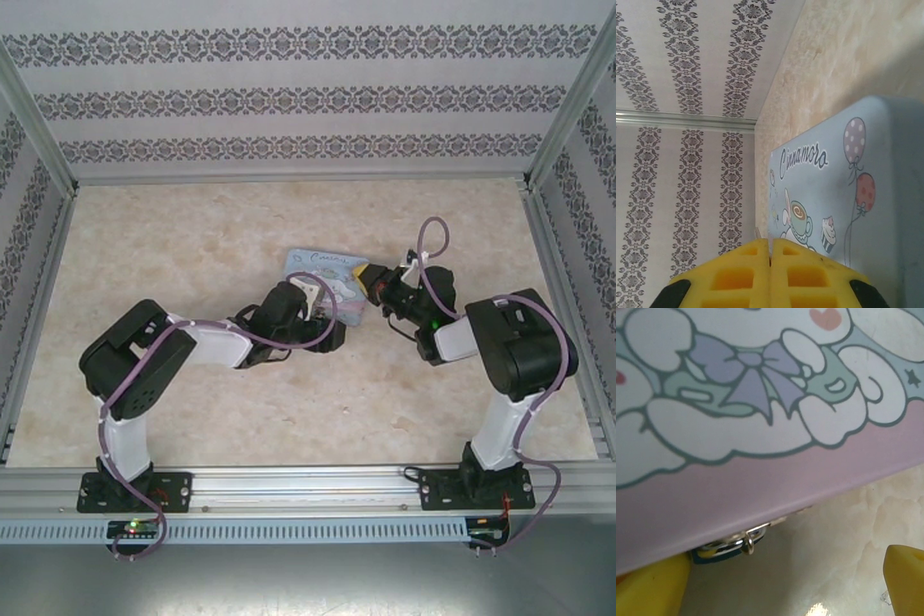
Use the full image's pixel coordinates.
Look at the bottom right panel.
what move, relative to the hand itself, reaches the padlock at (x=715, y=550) The hand-frame displacement from the fingertips to the padlock at (x=715, y=550) is 25 millimeters to the left, 7 millimeters up and 5 millimeters back.
